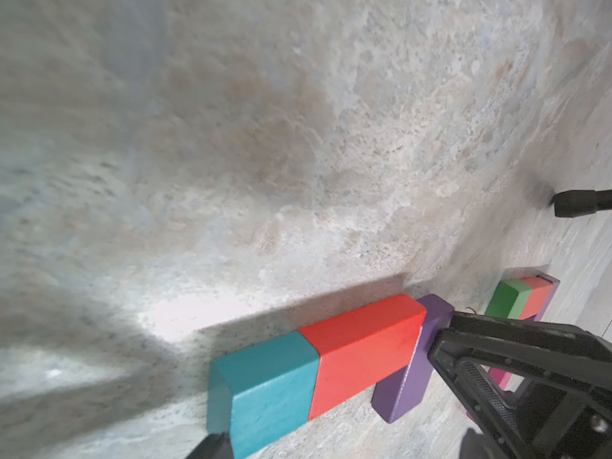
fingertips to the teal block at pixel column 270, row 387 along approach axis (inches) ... 0.4
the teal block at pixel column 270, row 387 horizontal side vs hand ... left
